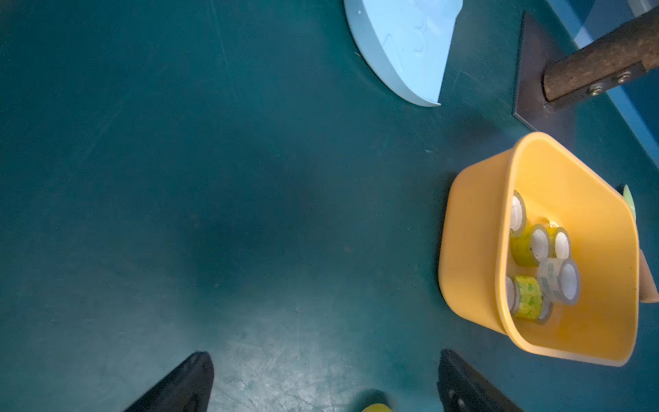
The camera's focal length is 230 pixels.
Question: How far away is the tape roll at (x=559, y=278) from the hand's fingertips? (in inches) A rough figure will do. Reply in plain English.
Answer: Straight-line range from the fingertips to the tape roll at (x=559, y=278): 11in.

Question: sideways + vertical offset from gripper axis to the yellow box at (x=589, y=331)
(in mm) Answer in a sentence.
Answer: The sideways and vertical offset from the gripper's axis to the yellow box at (x=589, y=331) is 291mm right and 128mm down.

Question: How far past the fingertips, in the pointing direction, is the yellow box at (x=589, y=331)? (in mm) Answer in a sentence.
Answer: The gripper's remaining advance to be level with the yellow box at (x=589, y=331) is 112mm.

